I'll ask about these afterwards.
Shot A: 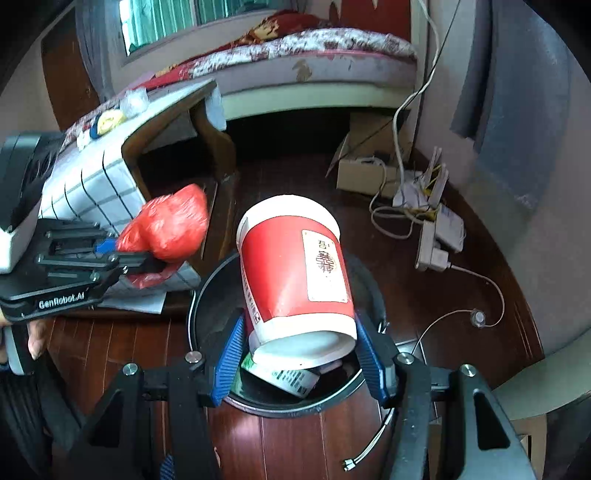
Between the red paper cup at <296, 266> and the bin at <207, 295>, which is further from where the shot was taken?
That would be the bin.
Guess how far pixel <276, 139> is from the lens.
Somewhere near 885 millimeters.
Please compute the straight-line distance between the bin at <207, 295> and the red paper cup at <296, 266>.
Close to 229 millimeters.
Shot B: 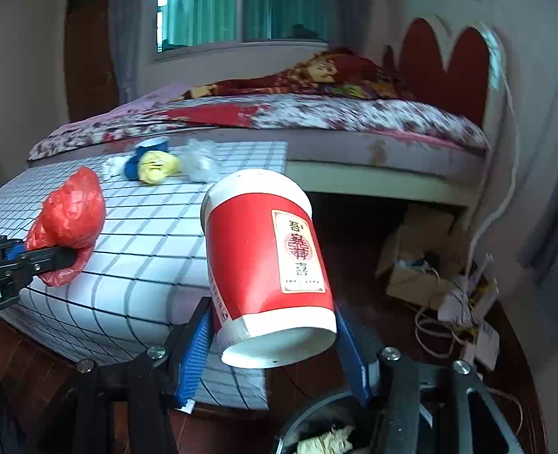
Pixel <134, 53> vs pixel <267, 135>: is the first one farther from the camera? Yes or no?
yes
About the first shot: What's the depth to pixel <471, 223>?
Looks like 567 millimeters.
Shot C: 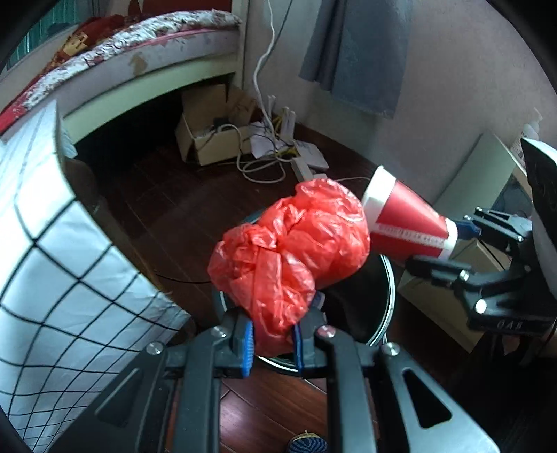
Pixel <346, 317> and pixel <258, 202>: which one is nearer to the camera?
Should be pixel <346, 317>.
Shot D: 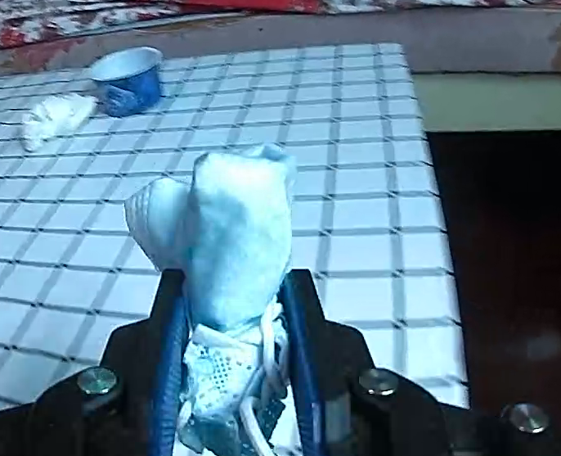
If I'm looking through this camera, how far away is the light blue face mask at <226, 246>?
Roughly 98 millimeters from the viewpoint.
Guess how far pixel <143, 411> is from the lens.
That's 77 millimeters.
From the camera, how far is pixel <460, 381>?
228 millimeters, roughly.
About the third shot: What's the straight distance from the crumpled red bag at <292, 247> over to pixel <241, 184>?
Straight line: 612 millimeters.
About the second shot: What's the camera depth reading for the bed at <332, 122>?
652 millimeters, roughly.
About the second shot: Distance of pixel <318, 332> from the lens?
About 95 millimeters.
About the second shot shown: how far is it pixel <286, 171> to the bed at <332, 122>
200 millimeters or so.
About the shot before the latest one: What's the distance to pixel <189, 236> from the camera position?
The camera is 551 millimeters from pixel <189, 236>.
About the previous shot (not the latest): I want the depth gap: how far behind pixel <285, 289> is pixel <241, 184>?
581 millimeters.
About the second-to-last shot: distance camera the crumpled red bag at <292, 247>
I'd estimate 91 millimeters.
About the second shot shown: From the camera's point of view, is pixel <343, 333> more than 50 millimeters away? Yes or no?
yes
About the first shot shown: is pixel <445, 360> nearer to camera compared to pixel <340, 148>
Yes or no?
yes
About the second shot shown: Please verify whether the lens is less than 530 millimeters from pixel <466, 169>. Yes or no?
no
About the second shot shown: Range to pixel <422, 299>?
That's 679 millimeters.
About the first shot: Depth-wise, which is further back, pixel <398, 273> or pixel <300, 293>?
Pixel <398, 273> lies farther out.
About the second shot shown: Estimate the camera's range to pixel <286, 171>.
Somewhere near 745 millimeters.
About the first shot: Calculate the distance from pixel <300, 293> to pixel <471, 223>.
It comes to 739 millimeters.
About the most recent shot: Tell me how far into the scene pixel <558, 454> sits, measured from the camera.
66 millimeters, roughly.
